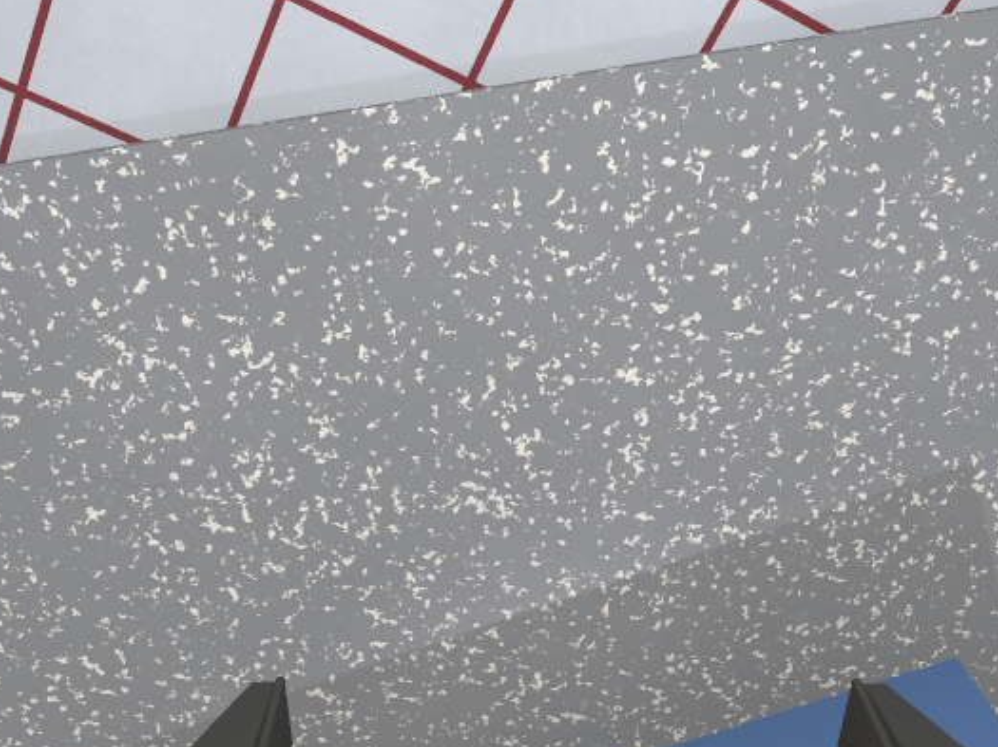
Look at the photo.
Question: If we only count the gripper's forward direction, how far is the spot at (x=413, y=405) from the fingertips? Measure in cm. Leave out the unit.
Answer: 6.2

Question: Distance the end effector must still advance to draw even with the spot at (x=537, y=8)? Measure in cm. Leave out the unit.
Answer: 6.6

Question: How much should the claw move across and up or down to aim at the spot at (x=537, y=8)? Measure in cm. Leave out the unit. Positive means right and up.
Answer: [-0.2, 7.2]

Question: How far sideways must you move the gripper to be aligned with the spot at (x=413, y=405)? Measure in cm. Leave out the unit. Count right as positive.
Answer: -2.2

